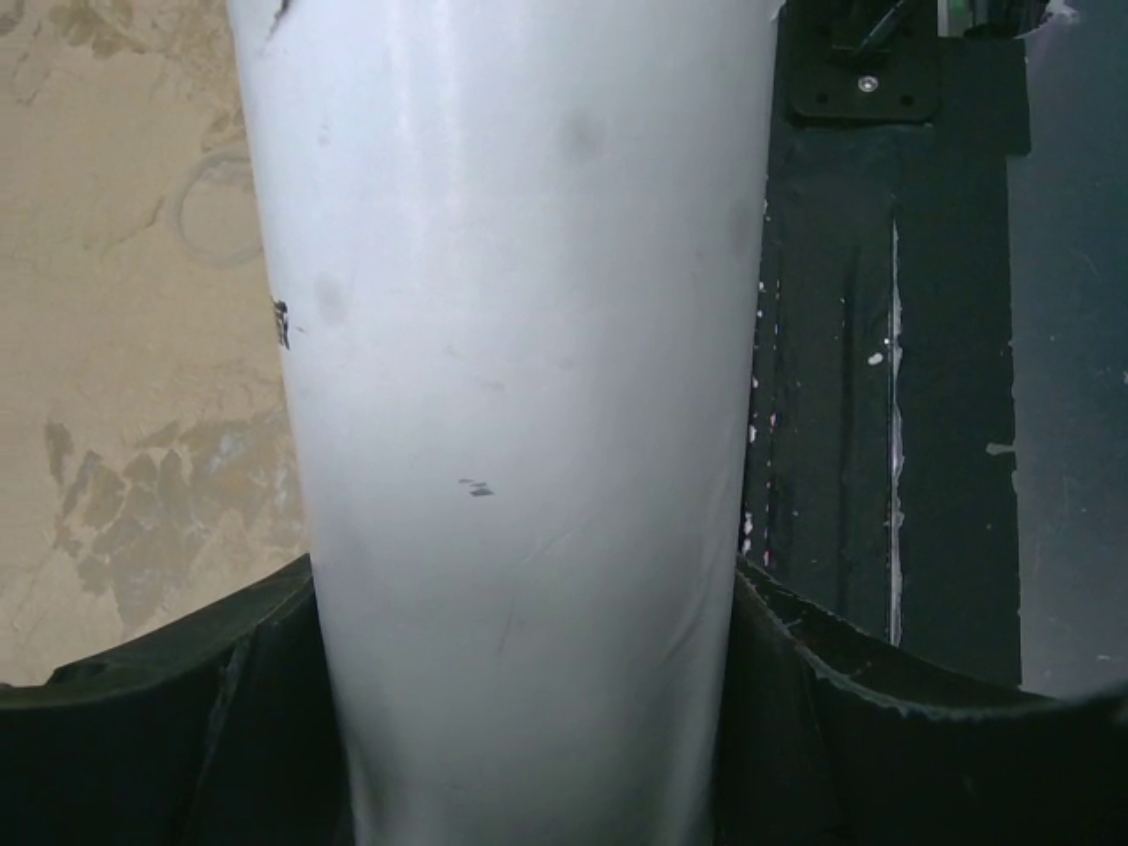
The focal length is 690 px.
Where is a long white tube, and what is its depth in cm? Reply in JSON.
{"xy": [512, 189], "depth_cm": 6.2}
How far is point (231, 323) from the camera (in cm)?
34.5
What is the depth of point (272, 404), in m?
0.333
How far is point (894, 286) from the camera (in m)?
0.313
